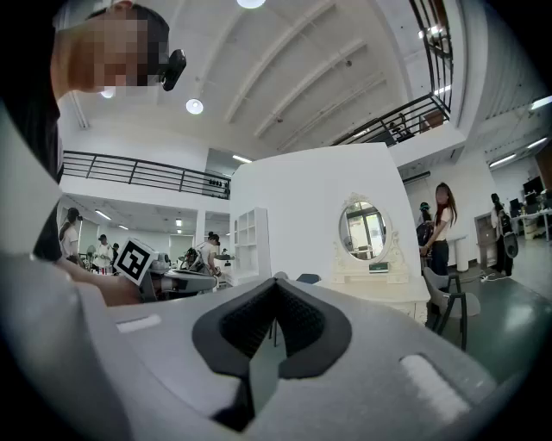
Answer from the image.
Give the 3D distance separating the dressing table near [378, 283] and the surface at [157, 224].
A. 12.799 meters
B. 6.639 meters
B. 6.639 meters
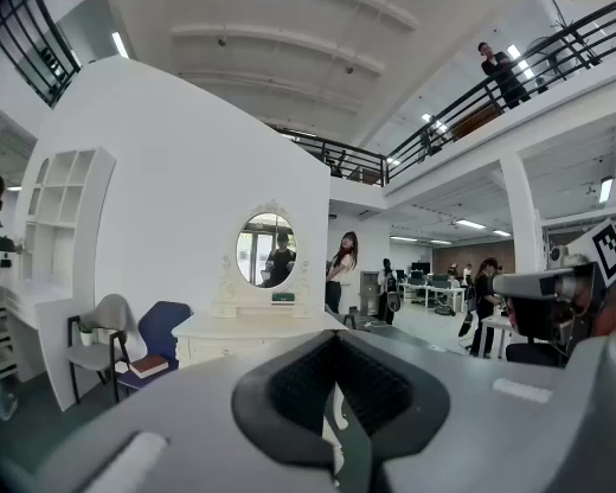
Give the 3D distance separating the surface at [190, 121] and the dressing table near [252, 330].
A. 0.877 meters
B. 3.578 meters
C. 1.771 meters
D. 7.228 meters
C. 1.771 meters
